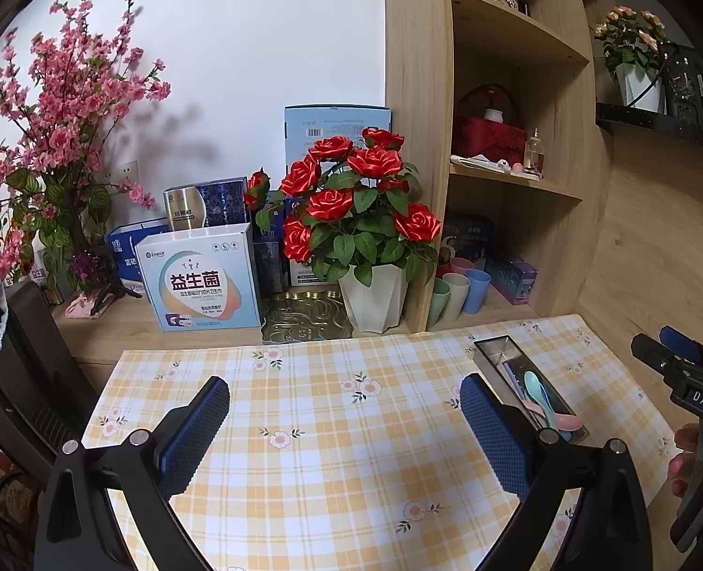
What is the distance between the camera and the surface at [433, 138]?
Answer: Approximately 45.2 cm
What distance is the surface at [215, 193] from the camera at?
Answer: Approximately 58.7 cm
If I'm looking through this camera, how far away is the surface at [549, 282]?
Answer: Approximately 66.5 cm
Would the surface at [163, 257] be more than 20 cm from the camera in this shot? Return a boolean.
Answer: True
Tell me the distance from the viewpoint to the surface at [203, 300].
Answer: Approximately 58.9 cm
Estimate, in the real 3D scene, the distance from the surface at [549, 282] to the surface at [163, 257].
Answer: Approximately 97.4 cm
